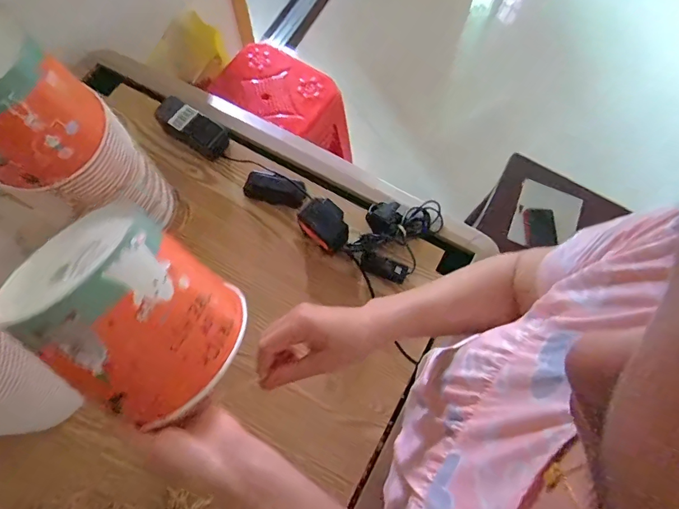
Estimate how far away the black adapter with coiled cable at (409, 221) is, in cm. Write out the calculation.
Edge pixels: (366, 221), (442, 218)
Real size ≈ 13.5 cm
Size in the image = √((442 − 366)² + (221 − 218)²) = 76 px
Focal length ≈ 420 px
Depth = focal length × real size / size in the image = 420 × 13.5 / 76 = 74.6 cm
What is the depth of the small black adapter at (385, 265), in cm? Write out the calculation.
Edge pixels: (360, 257), (406, 276)
Real size ≈ 8.3 cm
Size in the image = √((406 − 360)² + (276 − 257)²) = 50 px
Depth = focal length × real size / size in the image = 420 × 8.3 / 50 = 69.7 cm
